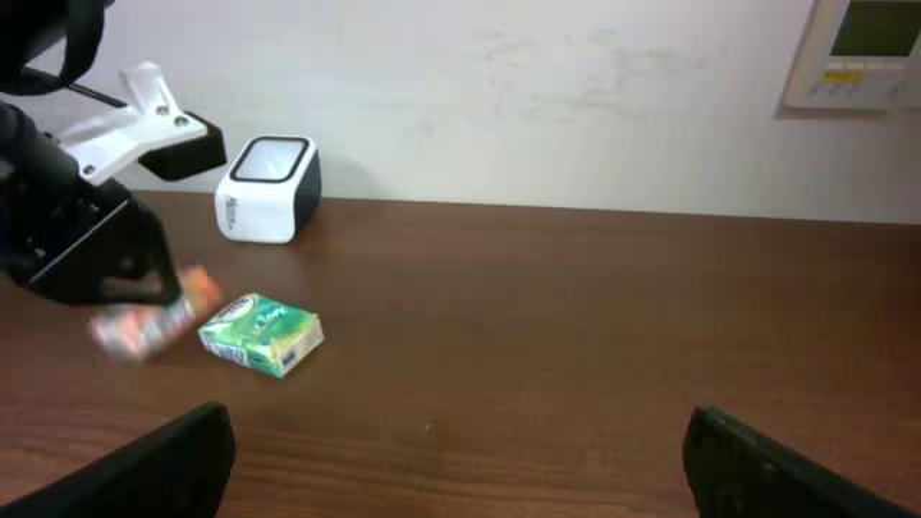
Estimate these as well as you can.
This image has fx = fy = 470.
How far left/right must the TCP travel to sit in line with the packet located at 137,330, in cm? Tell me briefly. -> 23.6 centimetres to the left, more or less.
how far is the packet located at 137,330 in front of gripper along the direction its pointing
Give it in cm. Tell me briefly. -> Close to 21.3 centimetres.
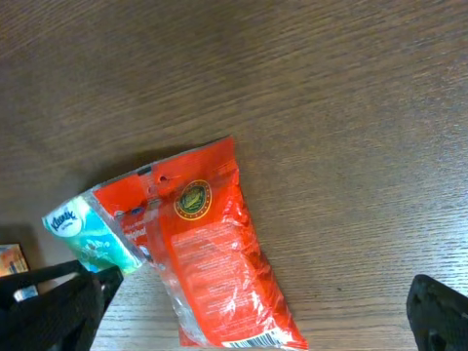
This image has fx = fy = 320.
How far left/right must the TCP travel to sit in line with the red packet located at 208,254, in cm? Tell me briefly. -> 3.1 centimetres to the left, more or less.
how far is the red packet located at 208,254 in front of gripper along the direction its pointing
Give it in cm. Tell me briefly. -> Close to 9.6 centimetres.
